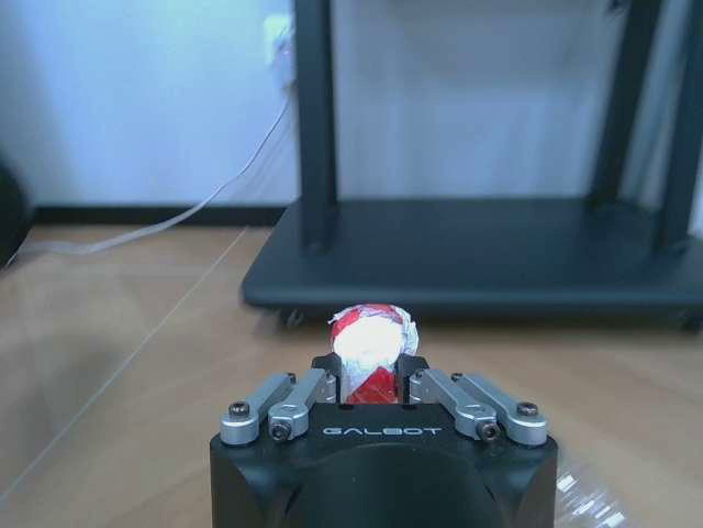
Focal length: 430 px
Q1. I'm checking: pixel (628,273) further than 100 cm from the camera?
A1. no

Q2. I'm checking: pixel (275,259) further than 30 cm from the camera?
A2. yes

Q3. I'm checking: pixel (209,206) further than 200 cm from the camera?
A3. no

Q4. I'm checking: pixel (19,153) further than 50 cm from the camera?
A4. yes

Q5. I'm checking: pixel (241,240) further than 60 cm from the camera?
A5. yes

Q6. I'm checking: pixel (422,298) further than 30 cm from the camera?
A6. yes

